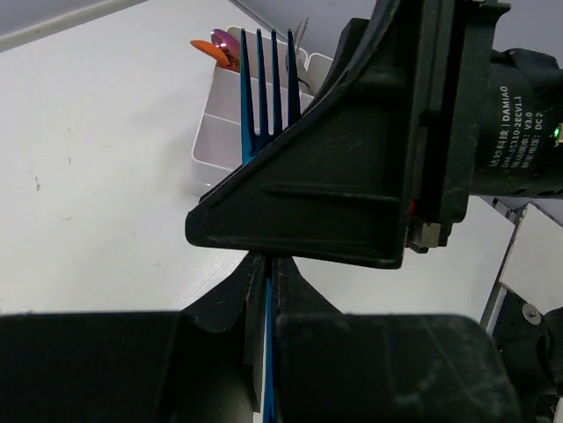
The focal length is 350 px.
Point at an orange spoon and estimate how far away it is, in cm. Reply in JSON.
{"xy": [204, 46], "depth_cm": 34.2}
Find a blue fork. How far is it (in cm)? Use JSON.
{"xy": [255, 143], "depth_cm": 13.2}
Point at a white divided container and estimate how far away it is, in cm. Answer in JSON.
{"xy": [215, 152], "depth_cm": 41.3}
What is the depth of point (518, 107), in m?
0.12
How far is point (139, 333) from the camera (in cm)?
3.3
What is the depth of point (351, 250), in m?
0.12
